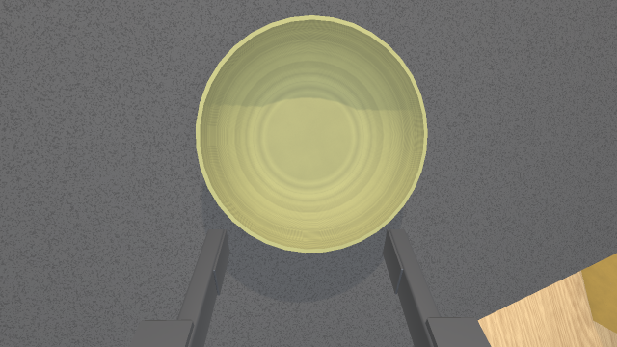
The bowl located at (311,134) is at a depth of 289mm.
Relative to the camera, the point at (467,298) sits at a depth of 340mm.
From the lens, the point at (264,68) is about 264mm away.
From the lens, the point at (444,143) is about 315mm away.
